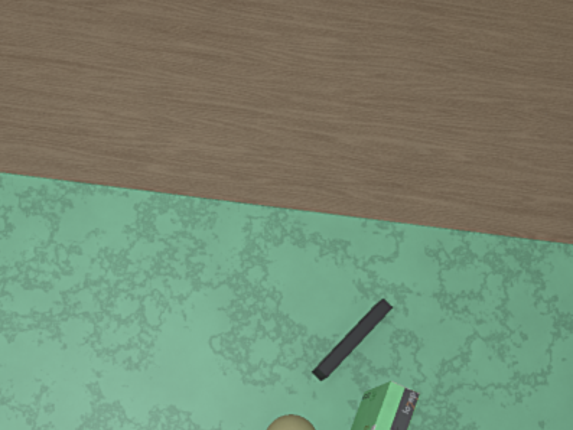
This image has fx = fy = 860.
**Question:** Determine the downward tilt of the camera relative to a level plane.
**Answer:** 70°

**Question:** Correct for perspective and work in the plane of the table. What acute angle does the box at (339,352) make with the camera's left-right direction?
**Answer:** 47°

